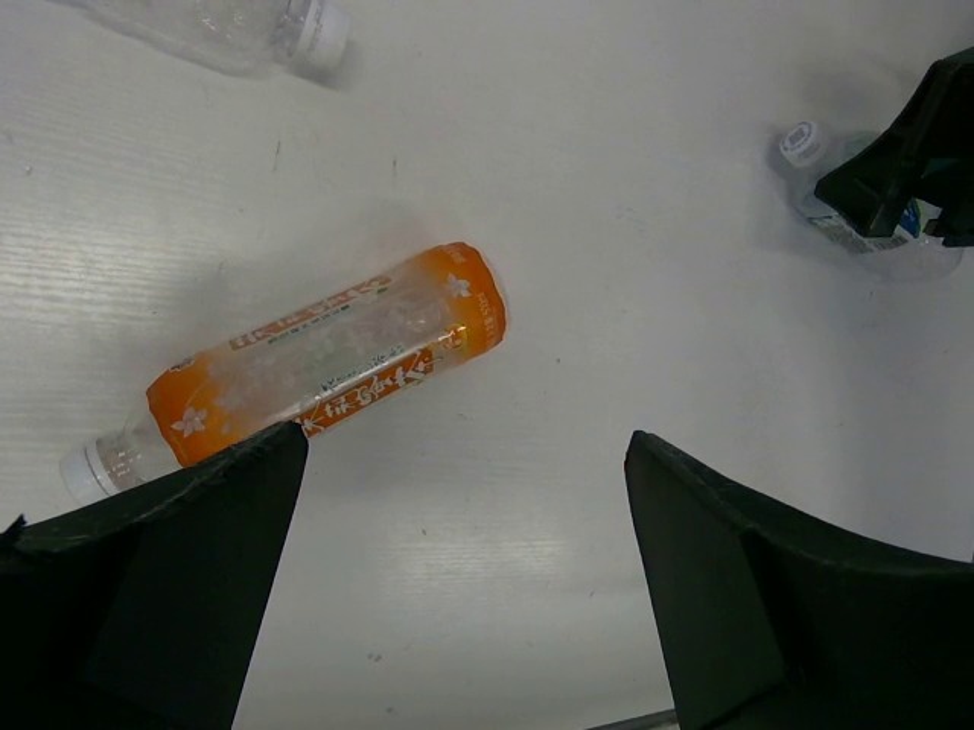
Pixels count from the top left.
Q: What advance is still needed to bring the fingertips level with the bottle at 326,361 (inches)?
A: About 3.8 in.
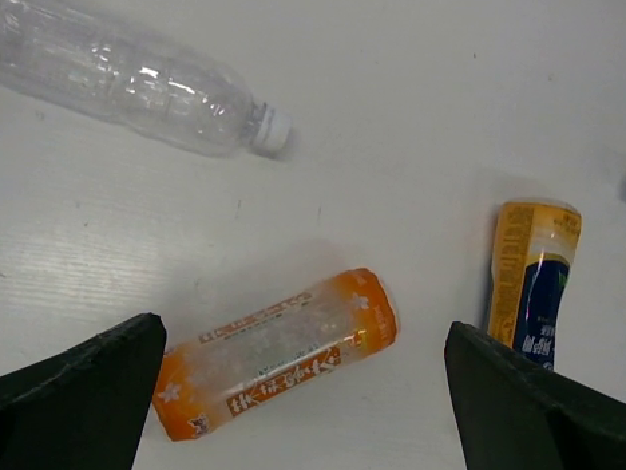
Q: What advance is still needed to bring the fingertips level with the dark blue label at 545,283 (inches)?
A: About 6.6 in.
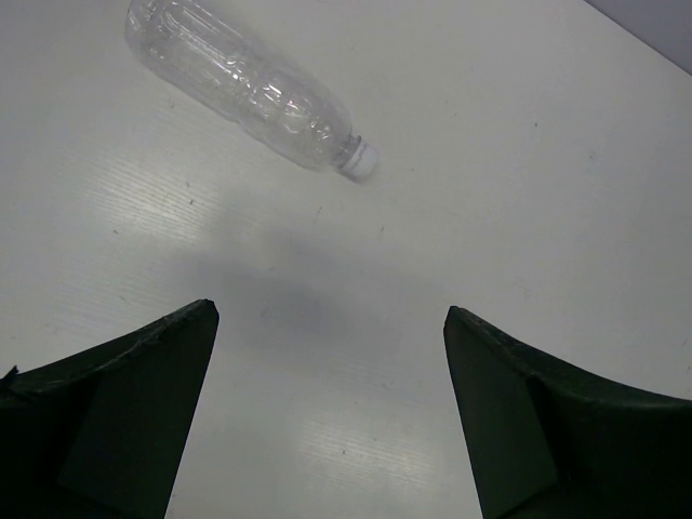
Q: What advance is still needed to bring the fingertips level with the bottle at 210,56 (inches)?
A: About 9.5 in.
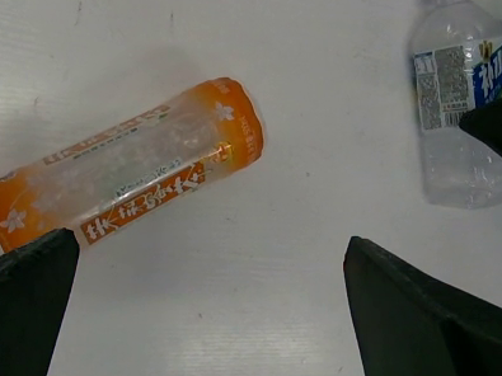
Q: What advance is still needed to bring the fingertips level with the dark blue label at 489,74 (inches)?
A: About 9.6 in.
